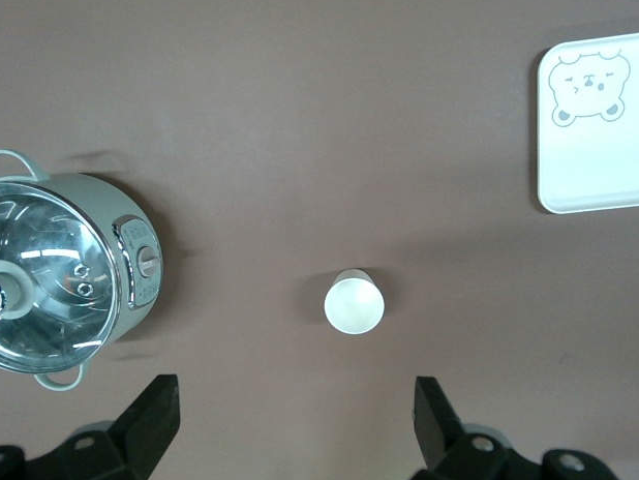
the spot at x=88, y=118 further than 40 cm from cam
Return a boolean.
True
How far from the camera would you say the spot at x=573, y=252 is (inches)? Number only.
22.6
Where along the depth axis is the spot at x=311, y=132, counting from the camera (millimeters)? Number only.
561
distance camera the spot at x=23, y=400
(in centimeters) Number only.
66.9
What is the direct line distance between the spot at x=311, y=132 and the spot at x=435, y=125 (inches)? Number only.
6.7
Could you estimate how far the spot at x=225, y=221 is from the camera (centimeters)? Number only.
59.2
